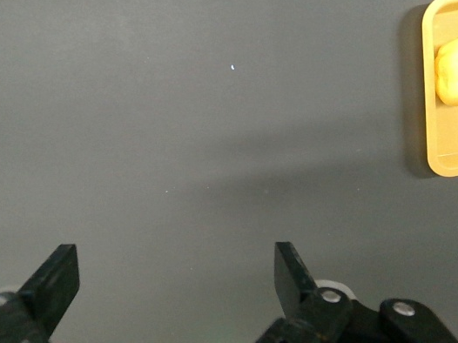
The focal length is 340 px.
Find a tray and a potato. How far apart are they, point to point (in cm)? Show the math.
Tray: at (431, 99), depth ≈ 47.9 cm
Potato: at (456, 71), depth ≈ 45.5 cm
Offset in the image plane ≈ 4.0 cm
Depth offset = 47.9 − 45.5 = 2.4 cm
Straight-line distance = √(offset in the image plane² + depth offset²) = √(4.0² + 2.4²) = 4.7 cm
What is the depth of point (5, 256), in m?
0.566
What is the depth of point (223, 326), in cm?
58.4
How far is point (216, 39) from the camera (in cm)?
49.1
